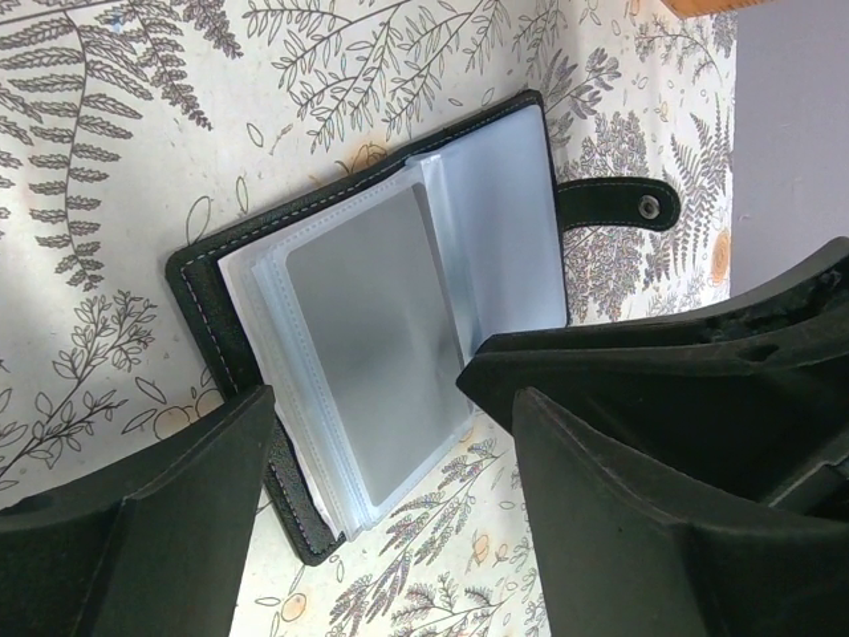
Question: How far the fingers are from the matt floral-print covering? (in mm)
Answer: Roughly 93mm

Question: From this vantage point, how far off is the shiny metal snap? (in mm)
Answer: Roughly 225mm

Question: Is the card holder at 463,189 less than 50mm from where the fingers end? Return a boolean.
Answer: False

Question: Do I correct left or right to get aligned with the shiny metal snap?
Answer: Right

